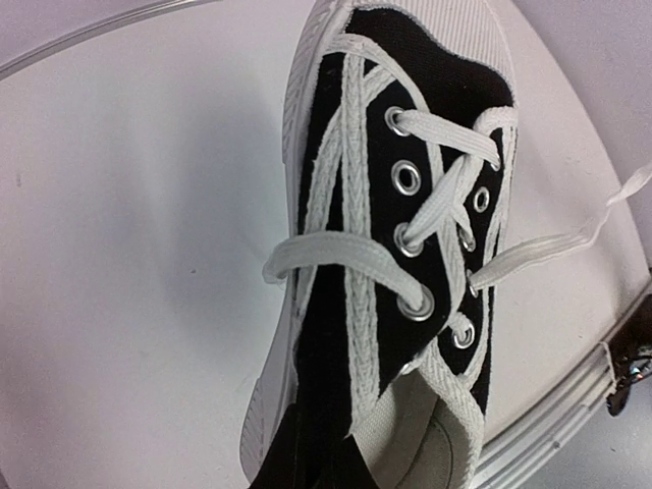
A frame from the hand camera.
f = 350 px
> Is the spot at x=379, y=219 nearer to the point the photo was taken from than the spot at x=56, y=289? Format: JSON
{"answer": true}
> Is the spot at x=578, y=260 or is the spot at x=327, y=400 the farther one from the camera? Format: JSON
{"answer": "spot at x=578, y=260"}
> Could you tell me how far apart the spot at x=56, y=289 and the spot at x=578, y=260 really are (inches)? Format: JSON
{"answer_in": 27.6}
